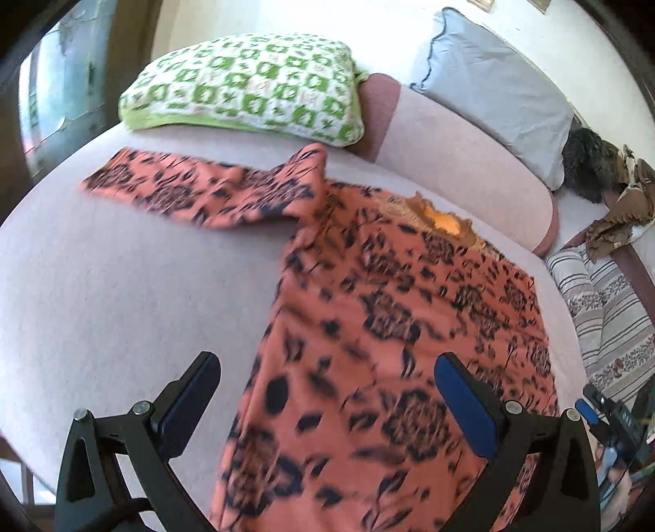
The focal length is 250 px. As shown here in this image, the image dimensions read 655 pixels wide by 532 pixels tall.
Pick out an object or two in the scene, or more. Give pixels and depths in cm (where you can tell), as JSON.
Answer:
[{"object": "green-and-white pillow", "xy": [246, 90], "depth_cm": 34.5}, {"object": "grey pillow", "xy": [491, 82]}, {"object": "pale bed cover", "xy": [123, 295], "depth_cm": 18.3}, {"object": "pink bolster", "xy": [459, 164], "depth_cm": 55.3}]

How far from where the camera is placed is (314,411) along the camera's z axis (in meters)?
0.166

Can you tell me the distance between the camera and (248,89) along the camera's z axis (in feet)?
1.131

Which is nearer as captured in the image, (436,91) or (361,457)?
(361,457)

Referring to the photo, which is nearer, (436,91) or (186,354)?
(186,354)

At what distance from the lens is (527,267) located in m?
0.547

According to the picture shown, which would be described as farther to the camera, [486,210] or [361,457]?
[486,210]

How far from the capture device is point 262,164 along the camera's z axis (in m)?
0.382

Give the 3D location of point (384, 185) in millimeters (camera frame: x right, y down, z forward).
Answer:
(119, -197, 487)

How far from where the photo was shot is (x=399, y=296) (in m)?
0.279

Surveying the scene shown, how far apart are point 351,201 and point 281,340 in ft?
0.825

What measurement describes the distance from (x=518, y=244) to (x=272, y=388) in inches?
32.20

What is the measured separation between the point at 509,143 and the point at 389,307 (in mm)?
762

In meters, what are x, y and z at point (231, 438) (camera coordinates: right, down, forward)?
(-0.063, 0.106, 0.137)

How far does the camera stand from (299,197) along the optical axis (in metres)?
0.237

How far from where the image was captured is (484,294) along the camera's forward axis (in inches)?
13.73

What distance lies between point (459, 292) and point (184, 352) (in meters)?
0.342

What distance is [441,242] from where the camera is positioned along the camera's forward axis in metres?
0.387
